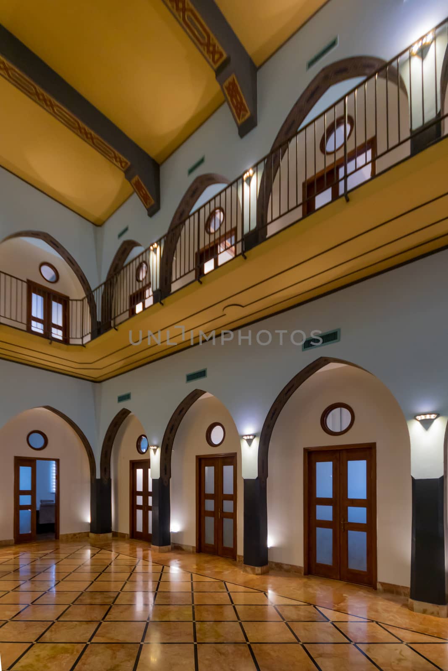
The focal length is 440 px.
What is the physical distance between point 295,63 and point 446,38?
2.72m

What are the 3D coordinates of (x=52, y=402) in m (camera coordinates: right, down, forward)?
(-4.37, 1.72, 11.23)

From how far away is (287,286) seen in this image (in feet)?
22.5

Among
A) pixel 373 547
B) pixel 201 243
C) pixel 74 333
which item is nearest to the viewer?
pixel 373 547

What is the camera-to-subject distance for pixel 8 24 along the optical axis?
7.80 meters

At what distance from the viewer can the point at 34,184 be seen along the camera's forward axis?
10938 mm

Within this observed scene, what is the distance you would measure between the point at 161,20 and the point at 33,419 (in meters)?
9.44

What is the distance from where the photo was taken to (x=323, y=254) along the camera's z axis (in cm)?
593

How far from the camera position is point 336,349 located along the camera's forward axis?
6668mm

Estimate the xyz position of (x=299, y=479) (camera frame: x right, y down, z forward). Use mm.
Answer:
(1315, 2516, 7711)

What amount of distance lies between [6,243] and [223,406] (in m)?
6.86

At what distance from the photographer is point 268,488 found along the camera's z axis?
7953mm

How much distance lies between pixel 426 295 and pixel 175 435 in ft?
21.7

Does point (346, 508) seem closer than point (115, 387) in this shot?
Yes

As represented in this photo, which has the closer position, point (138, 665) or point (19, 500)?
point (138, 665)

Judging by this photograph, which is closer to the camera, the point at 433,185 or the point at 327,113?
the point at 433,185

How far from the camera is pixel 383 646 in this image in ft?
14.8

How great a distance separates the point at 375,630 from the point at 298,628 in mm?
842

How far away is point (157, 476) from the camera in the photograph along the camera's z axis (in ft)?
32.7

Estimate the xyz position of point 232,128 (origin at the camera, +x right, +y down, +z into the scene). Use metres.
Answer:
(0.16, -3.92, 8.32)

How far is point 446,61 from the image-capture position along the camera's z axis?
4.89m

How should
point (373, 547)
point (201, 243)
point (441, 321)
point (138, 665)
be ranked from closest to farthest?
point (138, 665), point (441, 321), point (373, 547), point (201, 243)

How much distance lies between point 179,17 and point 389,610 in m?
8.99
